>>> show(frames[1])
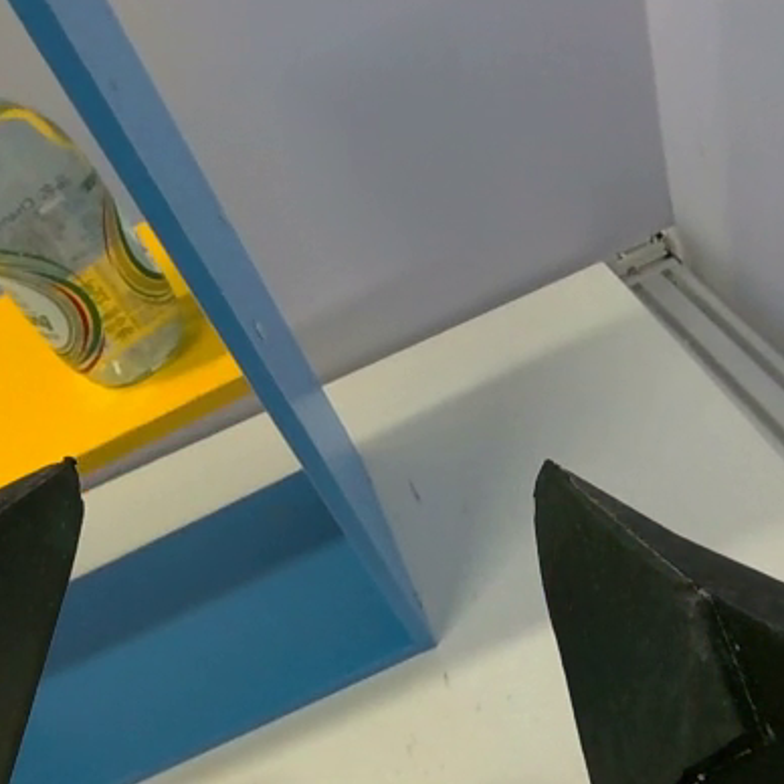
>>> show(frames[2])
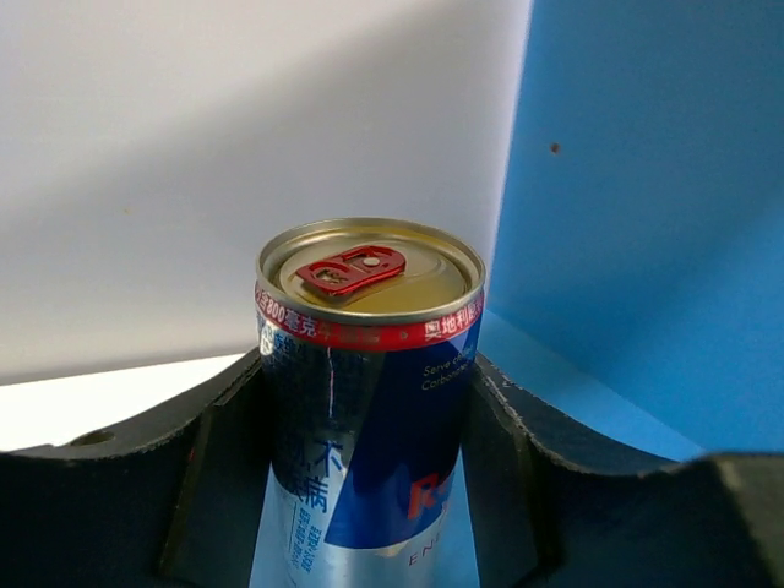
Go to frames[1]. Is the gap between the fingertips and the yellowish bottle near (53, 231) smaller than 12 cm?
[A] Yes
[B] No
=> [B] No
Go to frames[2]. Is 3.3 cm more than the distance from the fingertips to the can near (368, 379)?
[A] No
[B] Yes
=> [A] No
